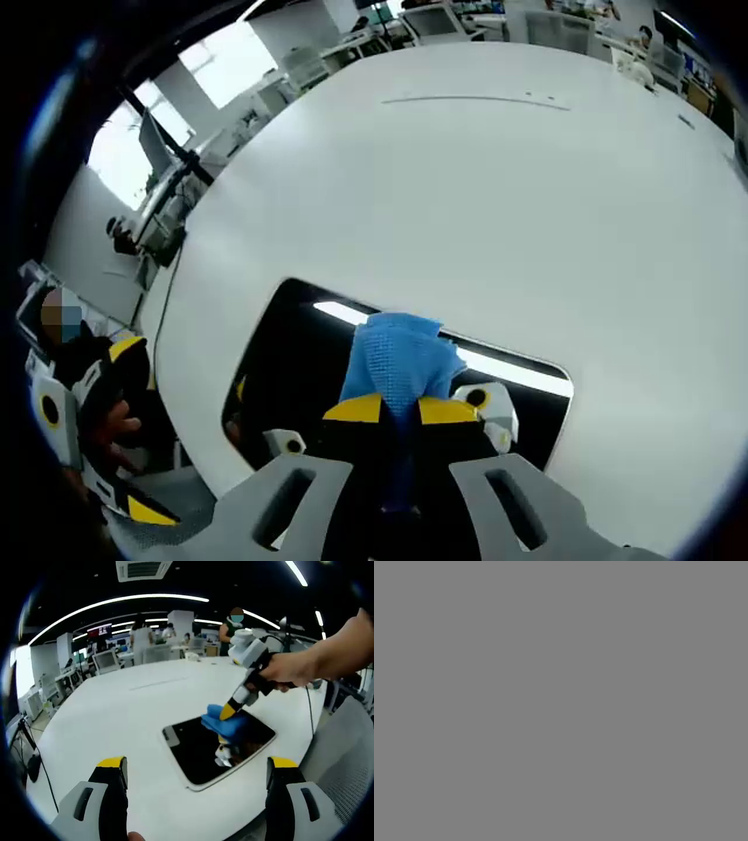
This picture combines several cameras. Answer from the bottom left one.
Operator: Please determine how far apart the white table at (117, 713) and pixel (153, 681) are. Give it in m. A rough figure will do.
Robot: 0.29
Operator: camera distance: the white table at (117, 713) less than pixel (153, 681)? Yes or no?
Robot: yes
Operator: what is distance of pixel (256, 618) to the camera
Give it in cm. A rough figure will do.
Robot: 429
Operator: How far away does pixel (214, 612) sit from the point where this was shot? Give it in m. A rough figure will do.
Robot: 4.72
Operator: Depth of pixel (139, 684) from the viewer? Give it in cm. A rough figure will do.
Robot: 56
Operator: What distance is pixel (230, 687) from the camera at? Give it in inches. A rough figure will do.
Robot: 20
